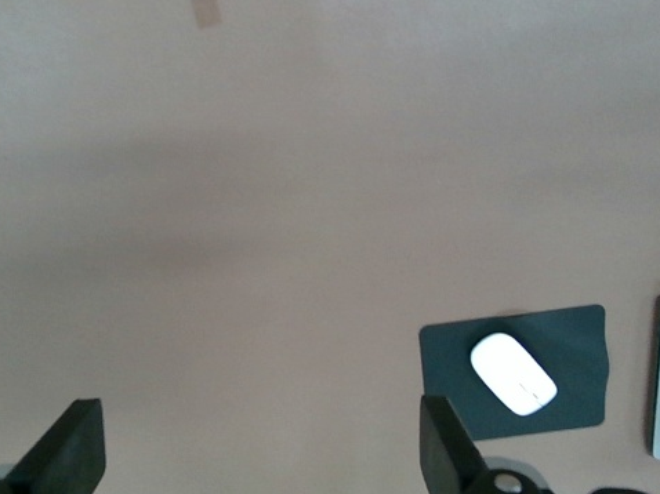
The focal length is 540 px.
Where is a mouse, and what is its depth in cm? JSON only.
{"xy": [512, 373], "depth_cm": 57.6}
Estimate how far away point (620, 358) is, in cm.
59.5
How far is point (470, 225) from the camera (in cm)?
55.3
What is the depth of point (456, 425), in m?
0.129
